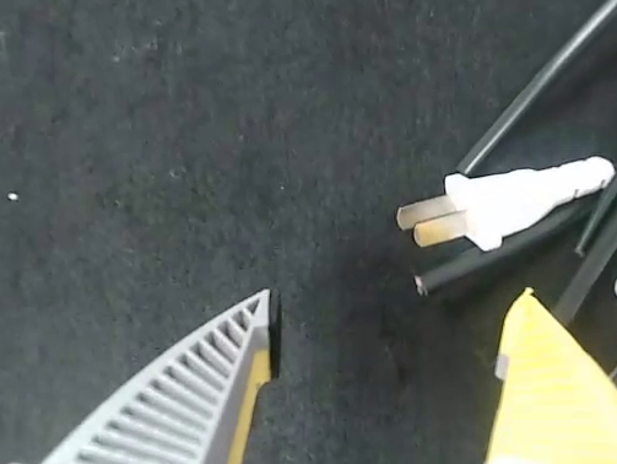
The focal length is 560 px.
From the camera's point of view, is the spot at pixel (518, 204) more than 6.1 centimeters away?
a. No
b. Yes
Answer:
b
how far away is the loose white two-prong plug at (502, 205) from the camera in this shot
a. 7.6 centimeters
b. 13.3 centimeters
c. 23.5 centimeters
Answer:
b
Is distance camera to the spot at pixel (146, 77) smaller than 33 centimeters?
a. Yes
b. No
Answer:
a
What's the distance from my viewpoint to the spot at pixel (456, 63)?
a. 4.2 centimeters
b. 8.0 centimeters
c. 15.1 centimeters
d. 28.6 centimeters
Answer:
c
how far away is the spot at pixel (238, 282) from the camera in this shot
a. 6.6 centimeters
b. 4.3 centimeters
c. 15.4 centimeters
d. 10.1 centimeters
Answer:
c
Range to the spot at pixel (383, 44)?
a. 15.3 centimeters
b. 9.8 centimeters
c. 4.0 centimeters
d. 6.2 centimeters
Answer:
a
